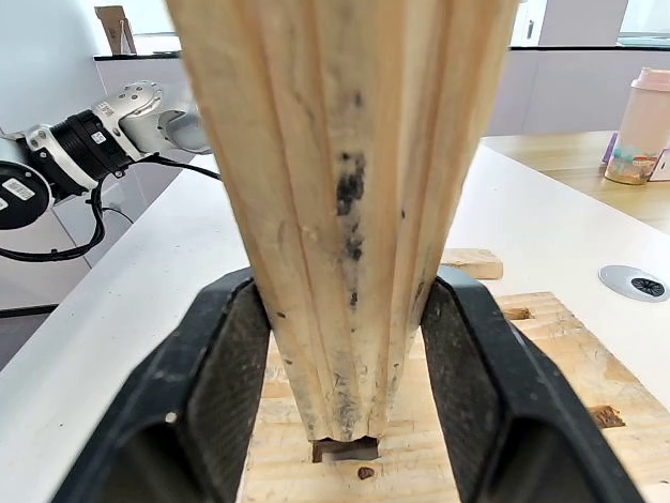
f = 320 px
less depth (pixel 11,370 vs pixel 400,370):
Pixel 400,370.
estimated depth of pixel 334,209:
60 mm.
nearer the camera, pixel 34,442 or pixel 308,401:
Pixel 308,401.
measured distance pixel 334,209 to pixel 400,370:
65 mm.
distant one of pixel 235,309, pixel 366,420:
Pixel 366,420.
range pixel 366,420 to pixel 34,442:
236 mm.
